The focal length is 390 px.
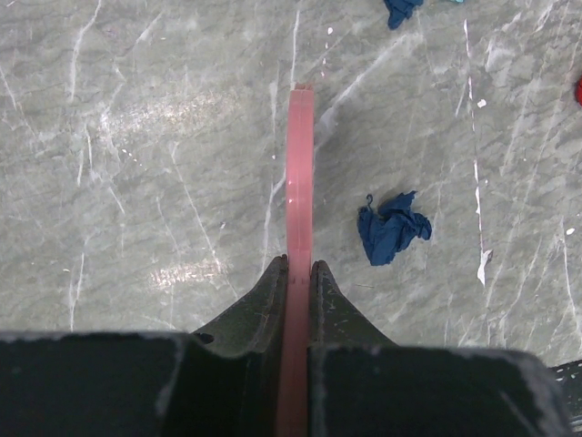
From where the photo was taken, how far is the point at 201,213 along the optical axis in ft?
0.956

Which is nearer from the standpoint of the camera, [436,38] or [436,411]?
[436,411]

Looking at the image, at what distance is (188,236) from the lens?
0.294m

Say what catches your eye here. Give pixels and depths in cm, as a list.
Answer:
- pink scraper (300, 164): 14.5 cm

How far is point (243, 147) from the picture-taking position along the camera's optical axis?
0.930 feet

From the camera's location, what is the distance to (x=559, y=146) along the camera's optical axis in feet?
0.999

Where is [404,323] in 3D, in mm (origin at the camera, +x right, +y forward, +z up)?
(97, 328, -90)

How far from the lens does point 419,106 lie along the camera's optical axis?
28.8 cm

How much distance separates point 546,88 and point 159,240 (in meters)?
0.319

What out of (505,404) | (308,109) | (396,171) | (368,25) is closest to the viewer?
(505,404)

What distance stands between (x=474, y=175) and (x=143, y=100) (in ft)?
0.825

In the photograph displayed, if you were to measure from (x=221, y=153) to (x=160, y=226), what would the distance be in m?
0.069

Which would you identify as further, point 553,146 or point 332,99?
point 553,146

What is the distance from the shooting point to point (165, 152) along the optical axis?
0.280m

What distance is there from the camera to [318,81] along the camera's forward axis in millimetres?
278

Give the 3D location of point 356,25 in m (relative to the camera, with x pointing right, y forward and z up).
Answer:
(0.046, 0.271, 0.135)

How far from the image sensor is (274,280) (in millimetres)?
118

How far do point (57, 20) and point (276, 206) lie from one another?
7.17 inches
